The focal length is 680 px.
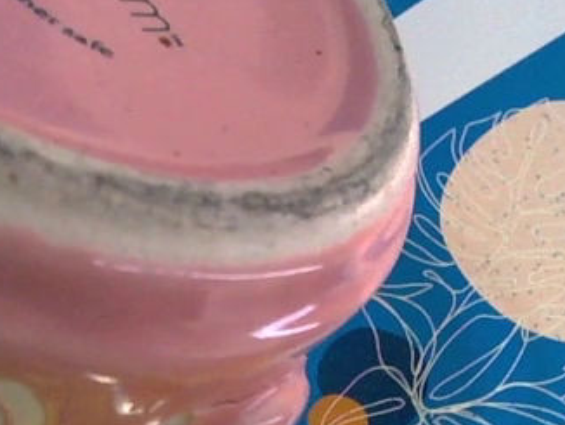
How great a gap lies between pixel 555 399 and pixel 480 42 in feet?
1.188

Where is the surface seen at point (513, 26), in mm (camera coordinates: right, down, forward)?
(230, -185, 738)

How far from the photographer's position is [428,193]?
0.731 meters

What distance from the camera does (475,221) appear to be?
0.719 m

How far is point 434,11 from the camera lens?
75.6 centimetres

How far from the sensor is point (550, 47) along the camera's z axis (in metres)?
0.728

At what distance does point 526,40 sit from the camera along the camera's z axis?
73.4 centimetres

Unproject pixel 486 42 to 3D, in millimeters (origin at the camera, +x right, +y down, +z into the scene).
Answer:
(204, -172, 742)

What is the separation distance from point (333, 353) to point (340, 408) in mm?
58

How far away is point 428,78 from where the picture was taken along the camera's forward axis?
748mm

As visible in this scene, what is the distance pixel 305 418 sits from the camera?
719 millimetres

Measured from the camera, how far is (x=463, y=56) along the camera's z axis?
744 mm

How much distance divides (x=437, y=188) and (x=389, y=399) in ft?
0.729

